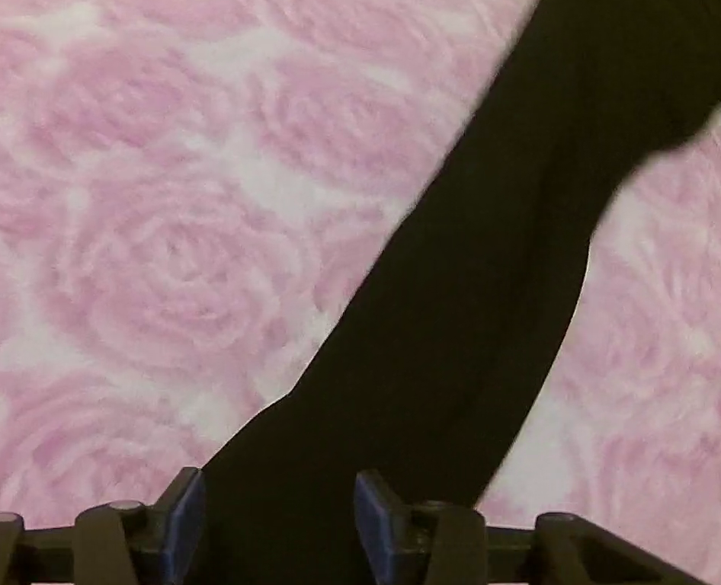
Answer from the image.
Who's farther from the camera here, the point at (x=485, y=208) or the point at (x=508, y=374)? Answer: the point at (x=485, y=208)
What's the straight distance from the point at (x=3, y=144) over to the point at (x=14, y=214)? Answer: approx. 6.0 cm
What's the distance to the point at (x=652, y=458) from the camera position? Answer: approx. 26.7 cm
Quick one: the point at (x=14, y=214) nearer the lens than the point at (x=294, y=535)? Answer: no
